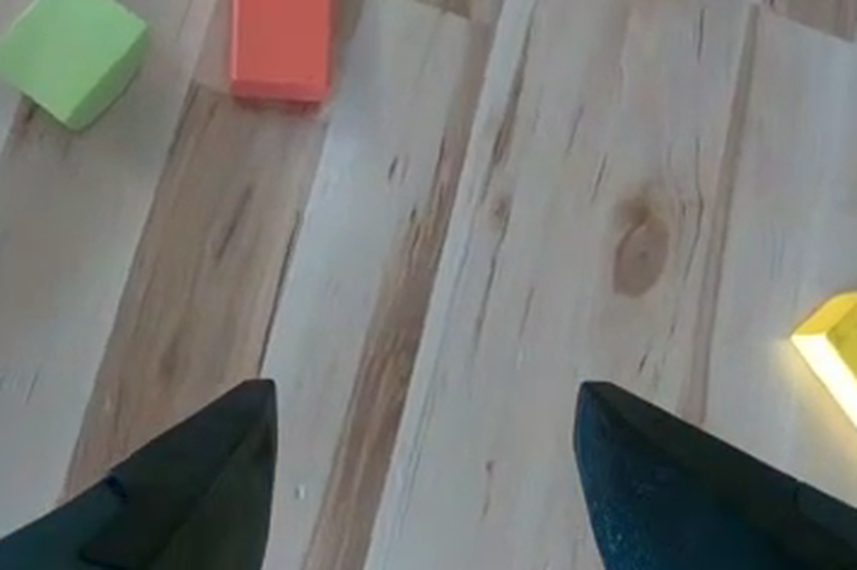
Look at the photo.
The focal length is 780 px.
Query: Vertical offset of the green block at (68, 51) w.r.t. gripper axis, end-effector frame.
Result: Up 4.2 centimetres.
Query: How big is the sideways gap from the hand to the green block at (68, 51), and which way?
Result: Left 9.3 centimetres.
Query: Give me the fingertip distance to the red block at (278, 47).
Result: 15.4 centimetres.
Query: Does the TCP fall short of the green block at (68, 51) after 6.6 centimetres along its heading? Yes or no?
Result: Yes.
